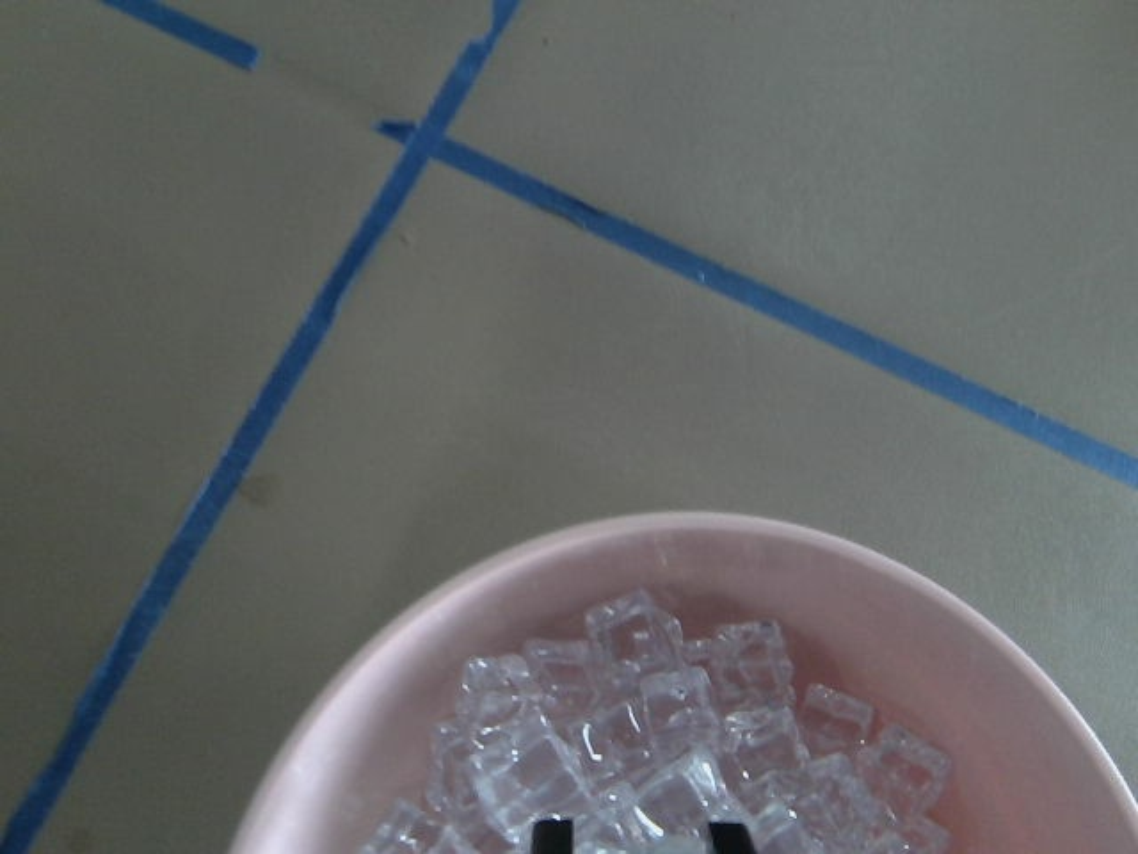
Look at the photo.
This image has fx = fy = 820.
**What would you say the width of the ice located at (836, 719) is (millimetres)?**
19 mm

